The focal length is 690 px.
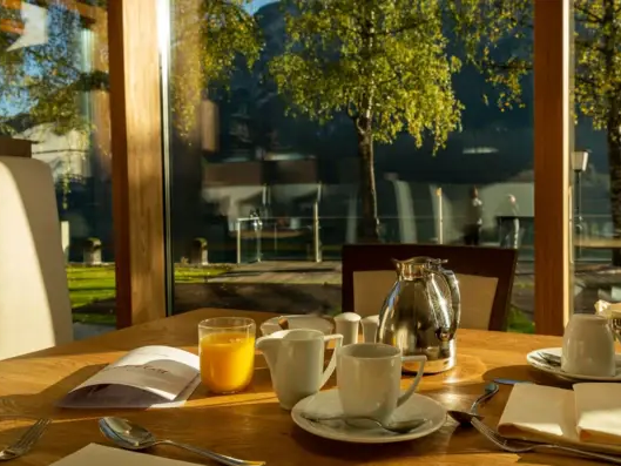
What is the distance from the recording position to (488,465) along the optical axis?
0.80m

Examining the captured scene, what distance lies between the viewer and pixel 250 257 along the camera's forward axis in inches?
140

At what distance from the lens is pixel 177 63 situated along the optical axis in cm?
353

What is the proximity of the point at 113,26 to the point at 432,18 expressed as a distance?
1451 millimetres

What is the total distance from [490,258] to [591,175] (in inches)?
37.1

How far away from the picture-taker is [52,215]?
7.18 ft

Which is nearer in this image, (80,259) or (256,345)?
(256,345)

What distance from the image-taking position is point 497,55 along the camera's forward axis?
2827 millimetres

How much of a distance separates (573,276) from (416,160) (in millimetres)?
886

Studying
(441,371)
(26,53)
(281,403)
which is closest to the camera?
(281,403)

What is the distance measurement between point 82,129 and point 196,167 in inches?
26.4

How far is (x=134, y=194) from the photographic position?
3.28 m

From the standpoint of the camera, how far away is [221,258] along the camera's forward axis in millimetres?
3605

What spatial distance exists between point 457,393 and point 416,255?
2.72ft

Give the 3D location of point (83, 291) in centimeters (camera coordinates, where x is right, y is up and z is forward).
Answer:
(-121, -32, 380)

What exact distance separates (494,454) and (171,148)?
116 inches

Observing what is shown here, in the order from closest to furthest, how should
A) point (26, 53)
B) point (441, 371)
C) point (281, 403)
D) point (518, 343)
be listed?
point (281, 403)
point (441, 371)
point (518, 343)
point (26, 53)

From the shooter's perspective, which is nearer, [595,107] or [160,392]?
[160,392]

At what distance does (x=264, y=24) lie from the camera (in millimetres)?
3461

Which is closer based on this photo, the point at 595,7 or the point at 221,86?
the point at 595,7

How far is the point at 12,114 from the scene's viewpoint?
3.93 metres

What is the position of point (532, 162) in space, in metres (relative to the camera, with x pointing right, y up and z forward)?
(0.90, 0.29, 2.77)

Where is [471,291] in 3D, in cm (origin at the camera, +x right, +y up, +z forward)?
(43, -16, 183)
